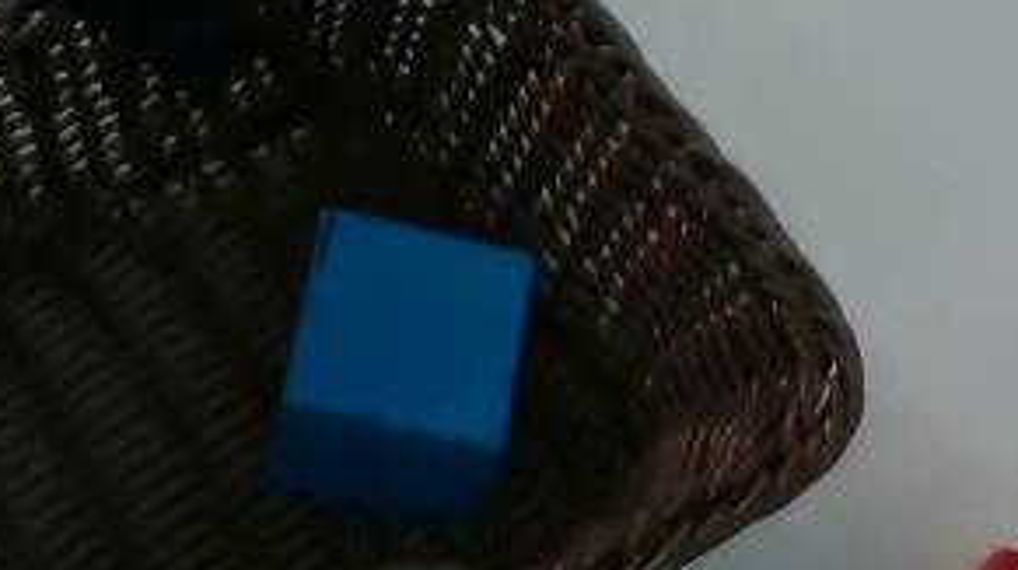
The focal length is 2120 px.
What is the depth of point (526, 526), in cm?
51.9
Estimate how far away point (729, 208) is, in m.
0.50
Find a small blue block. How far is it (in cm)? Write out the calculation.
Position in the image: (393, 424)
Opposite edges: (373, 503), (435, 234)
Apparent size = √((435 − 373)² + (503 − 234)²) = 276 px
Physical size ≈ 6.5 cm
Distance from the camera = focal length × physical size ÷ apparent size = 2120 × 6.5 ÷ 276 = 49.9 cm
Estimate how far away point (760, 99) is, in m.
0.60
